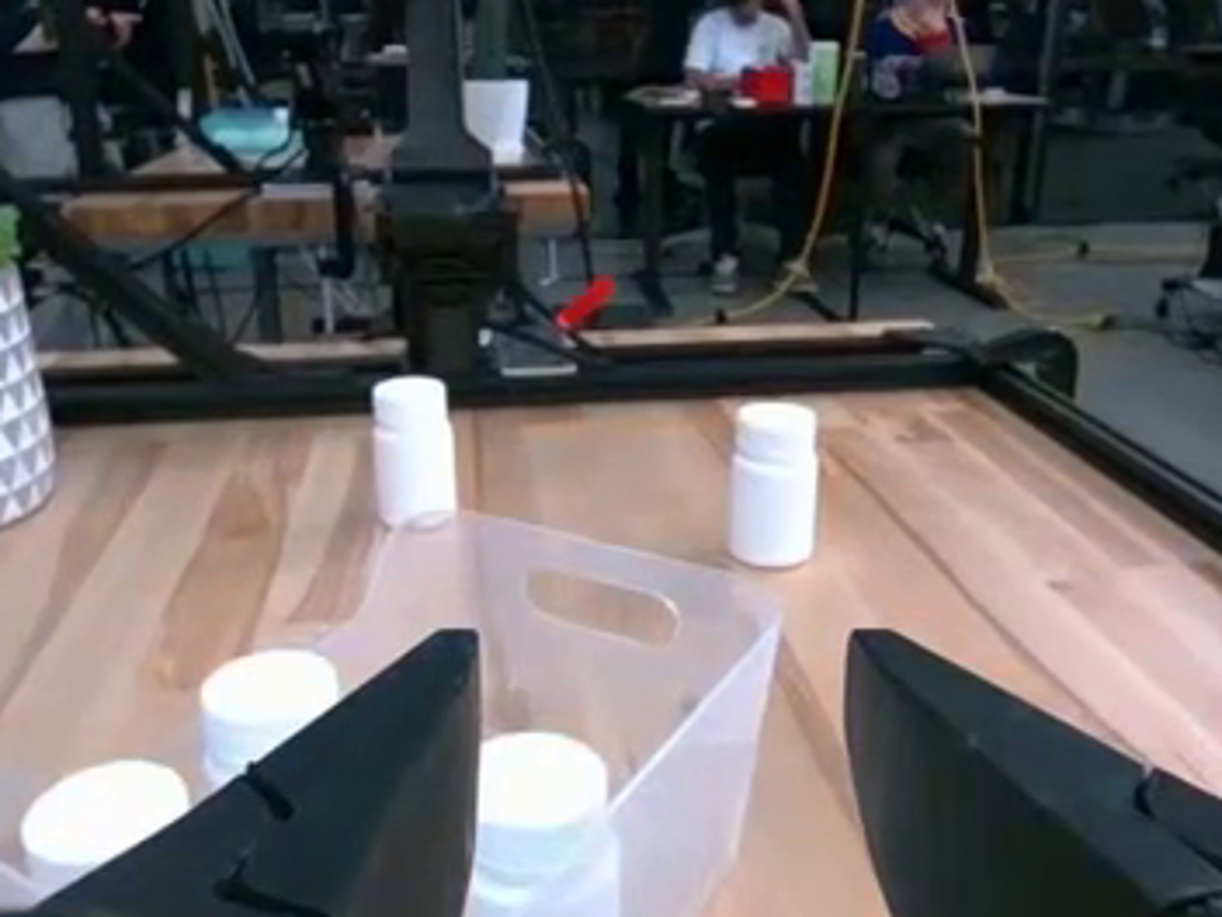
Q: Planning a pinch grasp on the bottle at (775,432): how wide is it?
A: about 4.0 centimetres
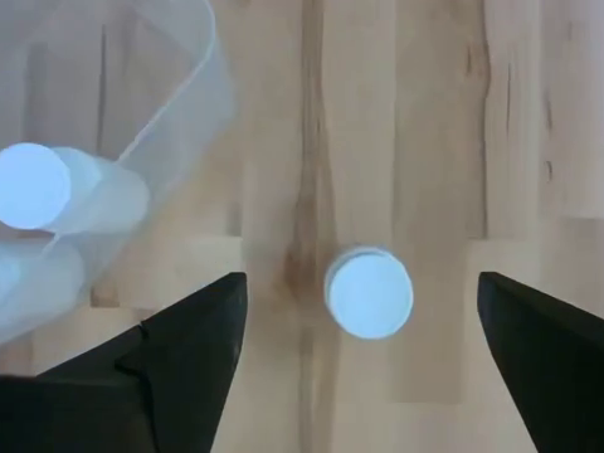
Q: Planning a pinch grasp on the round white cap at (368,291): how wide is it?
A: about 3.6 centimetres
